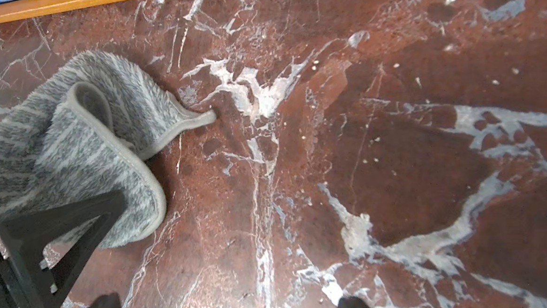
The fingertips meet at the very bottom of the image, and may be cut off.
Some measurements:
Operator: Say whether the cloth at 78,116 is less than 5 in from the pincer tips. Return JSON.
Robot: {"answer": false}
